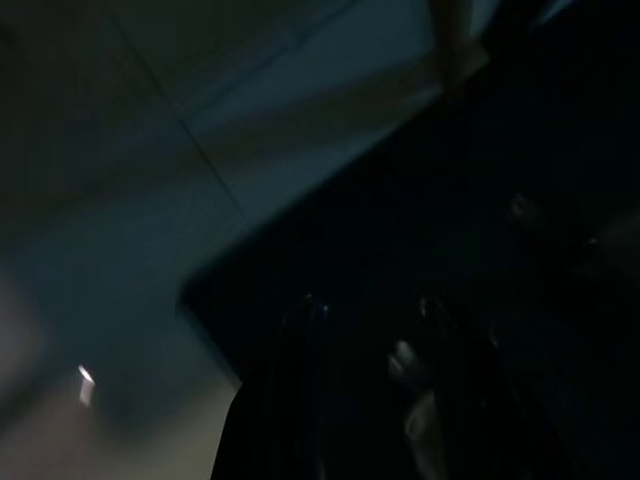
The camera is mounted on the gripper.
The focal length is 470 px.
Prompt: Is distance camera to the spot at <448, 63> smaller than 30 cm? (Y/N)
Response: N

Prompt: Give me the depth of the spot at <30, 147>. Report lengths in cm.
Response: 78.2

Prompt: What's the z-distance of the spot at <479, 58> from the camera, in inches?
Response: 25.6

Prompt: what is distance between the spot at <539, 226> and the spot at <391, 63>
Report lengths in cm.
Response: 31.0

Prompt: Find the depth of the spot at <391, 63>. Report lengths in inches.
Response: 26.2

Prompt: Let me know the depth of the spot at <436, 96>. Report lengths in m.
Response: 0.655

